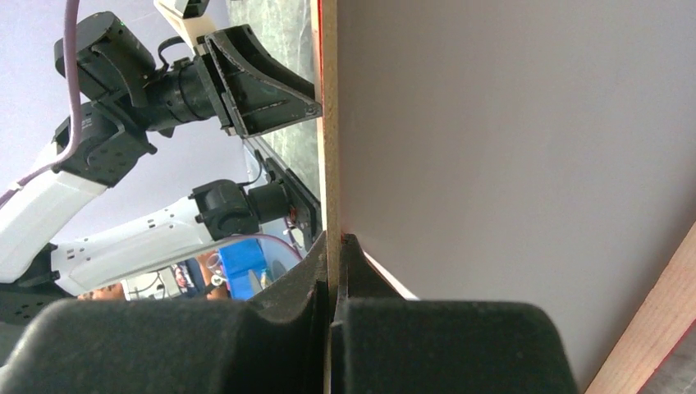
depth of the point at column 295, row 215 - 23.3in
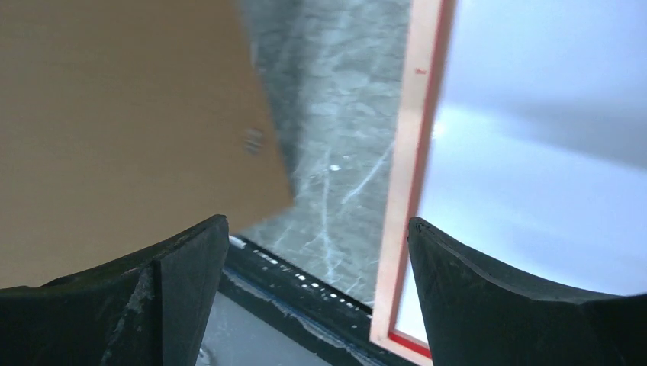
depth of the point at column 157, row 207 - 8.9in
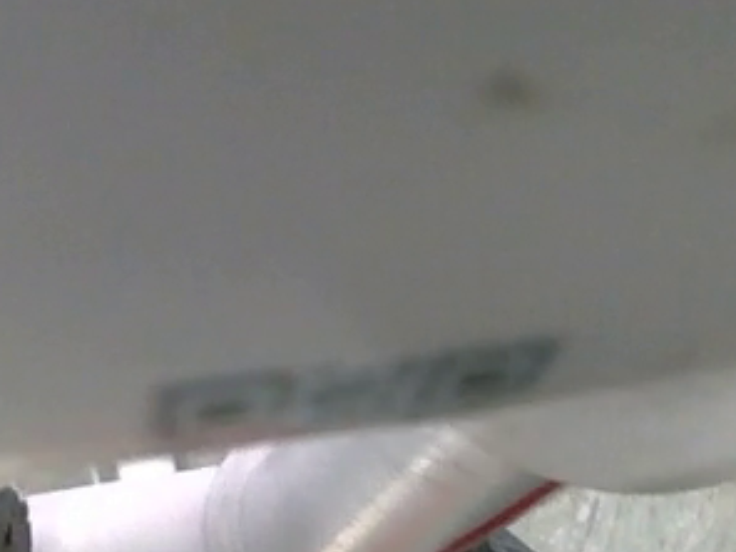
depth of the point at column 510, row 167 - 2.1in
